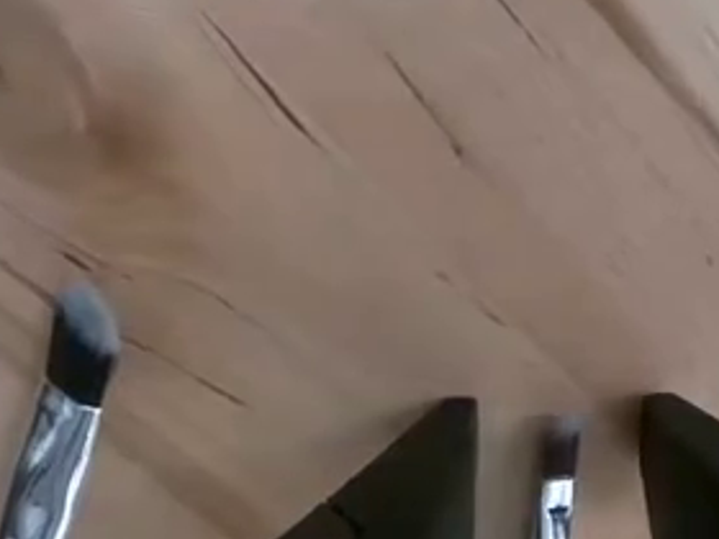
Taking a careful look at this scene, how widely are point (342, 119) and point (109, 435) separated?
1.86 inches

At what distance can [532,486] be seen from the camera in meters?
0.102

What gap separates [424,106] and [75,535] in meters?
0.068

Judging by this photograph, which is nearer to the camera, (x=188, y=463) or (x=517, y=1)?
(x=517, y=1)

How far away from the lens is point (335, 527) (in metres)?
0.070

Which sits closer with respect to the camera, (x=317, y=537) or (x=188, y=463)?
(x=317, y=537)

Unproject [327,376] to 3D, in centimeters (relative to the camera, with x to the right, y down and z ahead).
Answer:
(-0.3, 1.2, 9.9)

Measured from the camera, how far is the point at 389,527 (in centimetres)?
6.9

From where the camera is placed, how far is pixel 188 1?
3.44 inches

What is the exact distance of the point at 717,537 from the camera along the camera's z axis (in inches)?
2.93

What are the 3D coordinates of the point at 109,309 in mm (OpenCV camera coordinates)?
(-28, 5, 99)

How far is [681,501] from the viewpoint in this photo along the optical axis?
0.083 m

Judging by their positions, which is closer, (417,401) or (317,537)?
(317,537)

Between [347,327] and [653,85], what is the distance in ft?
0.142

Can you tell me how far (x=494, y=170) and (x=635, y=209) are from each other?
0.054 ft

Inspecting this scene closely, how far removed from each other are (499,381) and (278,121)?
0.039 metres

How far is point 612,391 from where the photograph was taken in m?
0.097

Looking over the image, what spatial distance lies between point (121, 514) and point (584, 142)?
72 millimetres

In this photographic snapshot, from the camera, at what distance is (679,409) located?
0.307 ft

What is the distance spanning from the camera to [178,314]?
0.098 meters

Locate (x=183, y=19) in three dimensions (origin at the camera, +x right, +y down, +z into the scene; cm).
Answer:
(-1.7, -2.5, 8.8)
